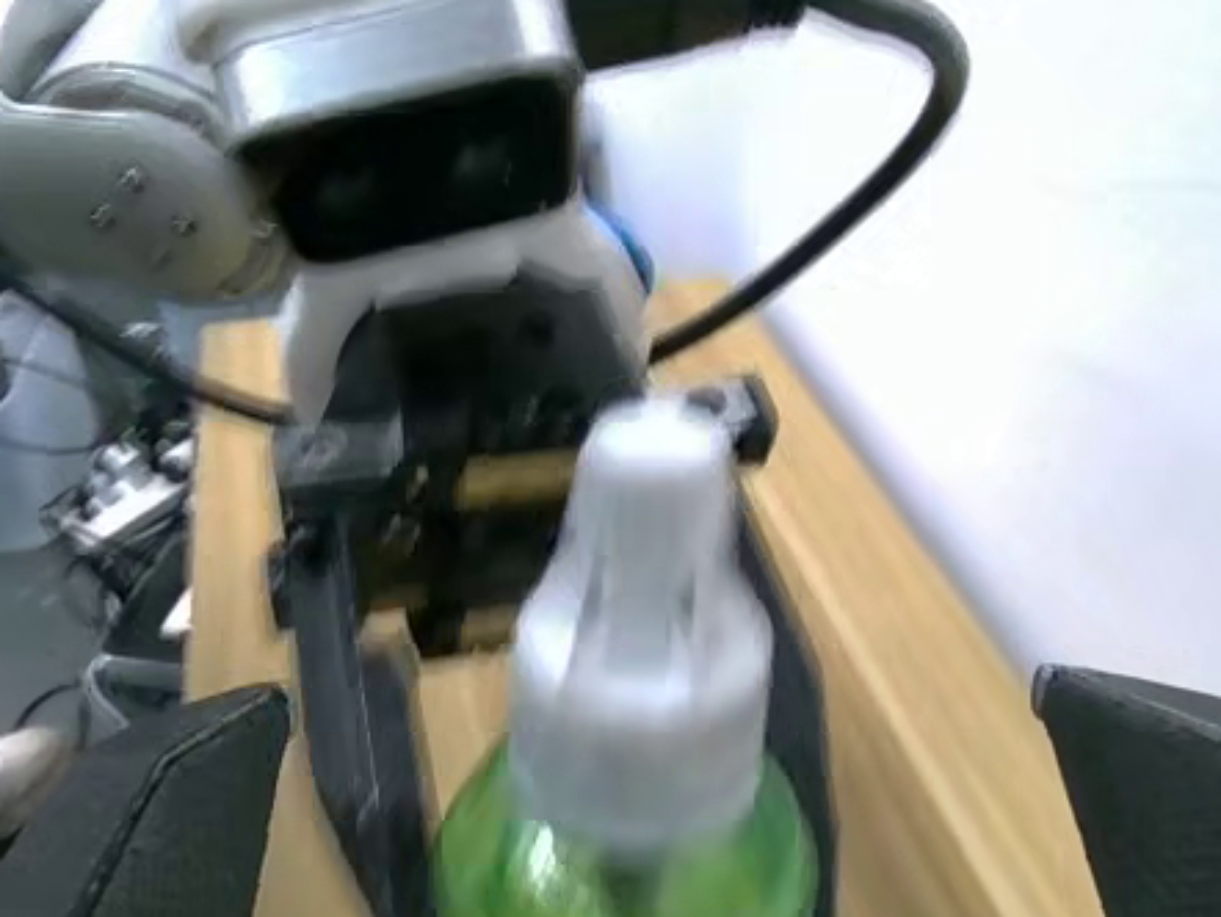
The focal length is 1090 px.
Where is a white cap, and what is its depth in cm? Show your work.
Position in the image: (642, 653)
Endpoints: (640, 404), (640, 852)
Apparent size = 852 - 404 = 448 px
Real size ~ 4.4 cm
Distance = focal length * real size / apparent size = 1090 * 4.4 / 448 = 10.7 cm
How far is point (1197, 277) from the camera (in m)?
0.313
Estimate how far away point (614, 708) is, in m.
0.101
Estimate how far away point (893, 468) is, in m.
0.503
